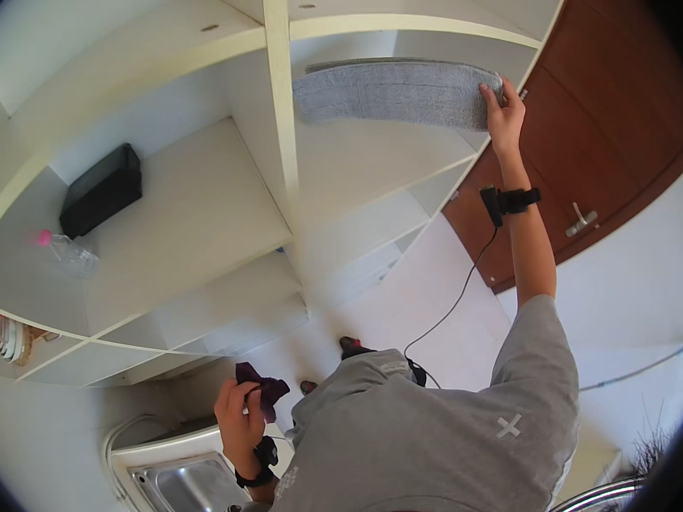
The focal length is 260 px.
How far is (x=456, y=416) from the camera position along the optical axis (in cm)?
22.3

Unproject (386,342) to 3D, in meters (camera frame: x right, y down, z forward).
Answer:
(0.275, 0.520, 1.517)

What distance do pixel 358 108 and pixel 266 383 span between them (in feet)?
1.658

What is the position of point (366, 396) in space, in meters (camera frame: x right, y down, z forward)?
(0.045, 0.241, 0.406)

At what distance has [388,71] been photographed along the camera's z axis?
35.5 cm

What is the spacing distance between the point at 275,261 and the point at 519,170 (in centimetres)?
63.1

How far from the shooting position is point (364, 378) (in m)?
0.549

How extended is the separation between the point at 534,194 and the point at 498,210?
7.2cm

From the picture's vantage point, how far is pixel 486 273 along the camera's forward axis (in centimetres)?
162.3

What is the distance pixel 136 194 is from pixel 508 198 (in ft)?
2.316

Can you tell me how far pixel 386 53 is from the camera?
21.87 inches

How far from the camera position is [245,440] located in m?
0.277

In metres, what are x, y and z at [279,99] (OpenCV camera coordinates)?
(-0.051, -0.133, 0.191)

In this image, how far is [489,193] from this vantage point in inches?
15.09

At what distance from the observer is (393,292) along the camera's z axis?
5.008 feet

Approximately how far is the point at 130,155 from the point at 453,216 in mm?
1856

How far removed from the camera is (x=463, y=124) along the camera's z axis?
364 mm

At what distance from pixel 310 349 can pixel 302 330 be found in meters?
0.130
